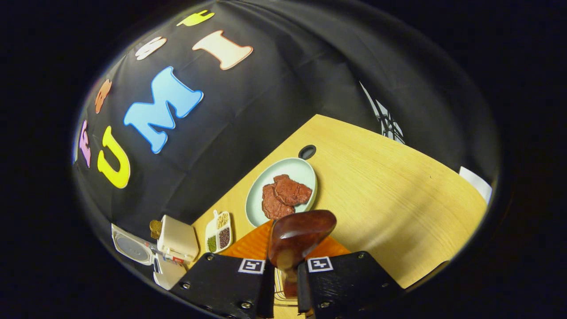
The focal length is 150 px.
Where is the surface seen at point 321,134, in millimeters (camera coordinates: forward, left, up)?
(392, -106, 91)

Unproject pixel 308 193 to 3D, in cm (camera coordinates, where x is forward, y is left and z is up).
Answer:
(26.0, -4.4, -6.7)

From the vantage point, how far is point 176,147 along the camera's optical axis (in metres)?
0.47

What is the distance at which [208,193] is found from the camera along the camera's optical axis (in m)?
0.58

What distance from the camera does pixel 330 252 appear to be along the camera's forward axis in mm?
80

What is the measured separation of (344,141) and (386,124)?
1.542ft

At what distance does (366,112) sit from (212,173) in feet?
2.54

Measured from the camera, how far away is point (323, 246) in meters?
0.09

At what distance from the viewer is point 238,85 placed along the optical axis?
1.507ft

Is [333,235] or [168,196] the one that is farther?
[168,196]

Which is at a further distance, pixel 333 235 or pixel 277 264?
pixel 333 235

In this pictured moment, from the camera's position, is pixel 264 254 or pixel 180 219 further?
pixel 180 219

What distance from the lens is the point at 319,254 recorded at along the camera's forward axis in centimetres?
7.9

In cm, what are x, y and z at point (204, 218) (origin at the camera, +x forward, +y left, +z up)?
(48.7, 33.7, -26.8)

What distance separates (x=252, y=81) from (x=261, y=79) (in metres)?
0.04

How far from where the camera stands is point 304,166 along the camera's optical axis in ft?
1.03

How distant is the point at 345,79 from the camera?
46.6cm

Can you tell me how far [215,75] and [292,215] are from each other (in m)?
0.61

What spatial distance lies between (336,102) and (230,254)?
65.5cm

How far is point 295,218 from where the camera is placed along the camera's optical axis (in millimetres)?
67

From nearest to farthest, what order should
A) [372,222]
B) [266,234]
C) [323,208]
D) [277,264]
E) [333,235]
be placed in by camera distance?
[277,264]
[266,234]
[372,222]
[333,235]
[323,208]

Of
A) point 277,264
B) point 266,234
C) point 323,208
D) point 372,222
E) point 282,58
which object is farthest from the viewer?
point 282,58

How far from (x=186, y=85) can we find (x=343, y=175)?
2.120ft
